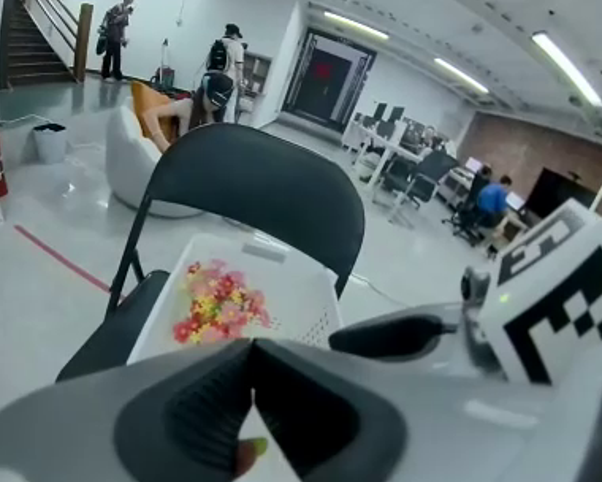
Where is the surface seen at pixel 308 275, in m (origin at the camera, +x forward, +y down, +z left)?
(0.447, 0.063, -0.014)

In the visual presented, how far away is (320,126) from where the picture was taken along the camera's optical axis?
571.3 cm

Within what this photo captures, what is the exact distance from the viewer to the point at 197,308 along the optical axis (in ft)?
1.020

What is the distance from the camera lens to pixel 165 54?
2.970 m

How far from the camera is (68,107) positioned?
5.600 feet

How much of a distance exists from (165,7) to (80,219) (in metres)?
4.333

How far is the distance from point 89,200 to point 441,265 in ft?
10.043

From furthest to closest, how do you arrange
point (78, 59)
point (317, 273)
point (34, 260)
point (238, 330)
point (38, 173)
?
point (78, 59) → point (38, 173) → point (34, 260) → point (317, 273) → point (238, 330)

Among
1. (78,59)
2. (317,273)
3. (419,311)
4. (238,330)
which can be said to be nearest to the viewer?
(419,311)

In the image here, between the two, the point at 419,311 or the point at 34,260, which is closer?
the point at 419,311

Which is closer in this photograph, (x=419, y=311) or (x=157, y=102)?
(x=419, y=311)

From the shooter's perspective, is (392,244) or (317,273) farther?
(392,244)

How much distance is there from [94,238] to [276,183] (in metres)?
1.085

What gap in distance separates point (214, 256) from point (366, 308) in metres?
1.205

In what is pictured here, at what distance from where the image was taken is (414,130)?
292.5 centimetres

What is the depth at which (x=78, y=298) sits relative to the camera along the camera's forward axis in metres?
0.678

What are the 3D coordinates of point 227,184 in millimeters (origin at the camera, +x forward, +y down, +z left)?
(425, -106, 137)

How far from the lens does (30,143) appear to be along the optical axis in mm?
953

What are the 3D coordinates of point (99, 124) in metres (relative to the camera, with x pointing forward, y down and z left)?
(1.727, -1.200, 2.041)

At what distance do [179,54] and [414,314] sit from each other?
187.45 inches

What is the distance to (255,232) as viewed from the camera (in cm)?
154.6

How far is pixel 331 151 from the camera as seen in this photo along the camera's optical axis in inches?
190.94

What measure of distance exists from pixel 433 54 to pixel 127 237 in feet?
18.118
